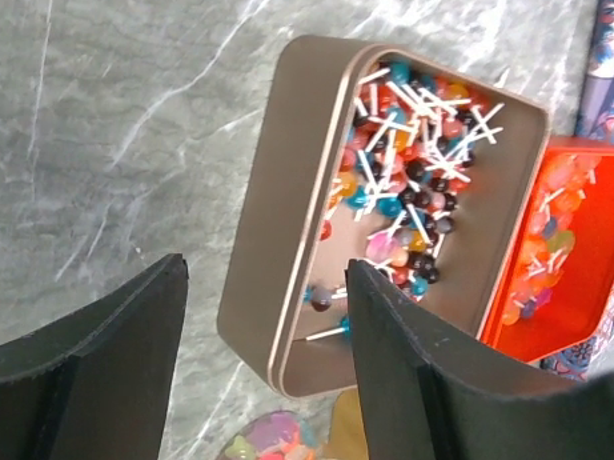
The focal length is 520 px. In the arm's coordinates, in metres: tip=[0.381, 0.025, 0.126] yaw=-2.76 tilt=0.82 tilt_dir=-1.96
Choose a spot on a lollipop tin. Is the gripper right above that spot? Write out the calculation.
Lollipop tin: at (276, 231)
Spot straight below the gripper: (122, 176)
Offset right in the image ~ 0.063 m
Offset up in the image ~ -0.031 m
Image right, in the arm's axes = (cos(yaw), sin(yaw)) = (cos(-2.76), sin(-2.76)) = (-0.928, -0.372)
Image up, in the arm's axes = (-sin(yaw), cos(yaw)) = (0.372, -0.928)
Move = offset right * image right + offset up * image up = 0.063 * (-0.928, -0.372) + (-0.031) * (0.372, -0.928) = (-0.070, 0.005) m
Target = tip + move = (0.381, 0.025) + (-0.070, 0.005) = (0.311, 0.030) m
Length of the move = sqrt((-0.070)**2 + 0.005**2) = 0.070 m
Lined up (within 0.02 m)? 0.070 >= 0.02, so no
